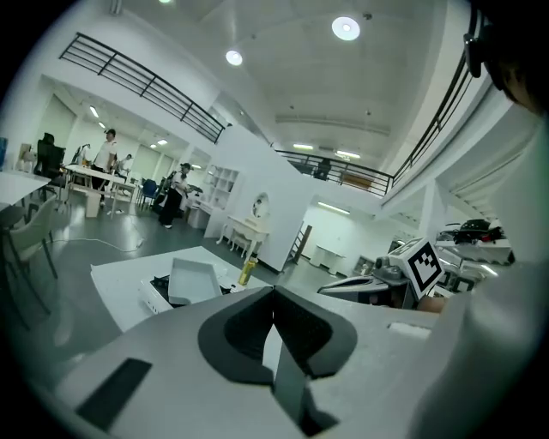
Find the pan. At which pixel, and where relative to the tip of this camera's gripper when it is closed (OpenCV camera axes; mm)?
[193,279], offset (-319, 170, 310)

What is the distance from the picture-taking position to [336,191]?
12.688ft

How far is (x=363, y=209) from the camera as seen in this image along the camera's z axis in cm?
360.0

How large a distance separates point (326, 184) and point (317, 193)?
0.398 m

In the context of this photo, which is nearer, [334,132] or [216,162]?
[216,162]

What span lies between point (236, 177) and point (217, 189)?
72.6 cm

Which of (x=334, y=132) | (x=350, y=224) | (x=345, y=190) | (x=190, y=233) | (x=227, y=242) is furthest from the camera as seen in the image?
(x=334, y=132)

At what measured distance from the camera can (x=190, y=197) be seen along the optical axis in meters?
3.507

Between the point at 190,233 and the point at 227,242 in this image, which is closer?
the point at 190,233

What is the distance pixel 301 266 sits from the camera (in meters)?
3.880

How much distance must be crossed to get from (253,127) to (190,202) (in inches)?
210.63

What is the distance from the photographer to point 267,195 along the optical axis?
295.3 cm

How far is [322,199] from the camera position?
4896 millimetres

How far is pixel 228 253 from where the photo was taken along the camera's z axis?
270.3 cm

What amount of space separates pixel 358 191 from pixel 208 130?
5845mm

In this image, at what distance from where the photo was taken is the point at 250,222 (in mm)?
2963

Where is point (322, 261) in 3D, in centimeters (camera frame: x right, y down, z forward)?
(174.6, 152.8, 446.6)

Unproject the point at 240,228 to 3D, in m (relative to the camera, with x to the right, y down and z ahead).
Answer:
(-0.733, 0.172, 2.675)
